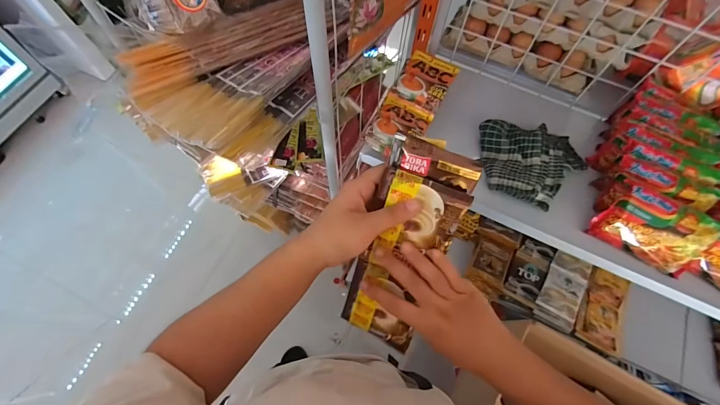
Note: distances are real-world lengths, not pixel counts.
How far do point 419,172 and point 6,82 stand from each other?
79.03 inches

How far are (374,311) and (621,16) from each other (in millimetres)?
593

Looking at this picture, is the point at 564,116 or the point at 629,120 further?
the point at 564,116

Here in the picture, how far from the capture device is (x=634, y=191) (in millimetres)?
497

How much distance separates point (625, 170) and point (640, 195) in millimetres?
45

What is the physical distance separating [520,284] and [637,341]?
37.7 cm

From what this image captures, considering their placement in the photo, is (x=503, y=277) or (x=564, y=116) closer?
(x=564, y=116)

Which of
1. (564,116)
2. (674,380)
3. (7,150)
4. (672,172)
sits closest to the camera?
(672,172)

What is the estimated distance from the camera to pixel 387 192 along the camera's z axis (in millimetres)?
343

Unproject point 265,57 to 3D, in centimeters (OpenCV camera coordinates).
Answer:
(-14.0, -21.7, 51.8)

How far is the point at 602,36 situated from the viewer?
0.558 meters

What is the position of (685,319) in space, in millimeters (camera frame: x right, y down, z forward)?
(812, 293, 867)

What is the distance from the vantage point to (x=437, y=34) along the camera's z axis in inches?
26.76

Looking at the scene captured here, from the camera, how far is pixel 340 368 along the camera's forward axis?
1.485ft

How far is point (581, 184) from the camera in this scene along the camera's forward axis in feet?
1.914

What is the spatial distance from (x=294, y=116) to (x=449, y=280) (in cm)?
29.6

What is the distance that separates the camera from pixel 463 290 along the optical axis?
353mm

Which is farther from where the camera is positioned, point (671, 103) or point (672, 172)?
point (671, 103)

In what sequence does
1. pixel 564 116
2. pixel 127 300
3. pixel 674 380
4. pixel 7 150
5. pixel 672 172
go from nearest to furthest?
pixel 672 172 → pixel 564 116 → pixel 674 380 → pixel 7 150 → pixel 127 300

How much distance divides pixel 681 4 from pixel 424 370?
96.4 cm

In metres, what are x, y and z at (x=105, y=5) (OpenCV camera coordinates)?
(-0.442, -0.341, 0.603)

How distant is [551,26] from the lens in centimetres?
59.2

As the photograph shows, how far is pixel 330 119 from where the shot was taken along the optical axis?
528 millimetres
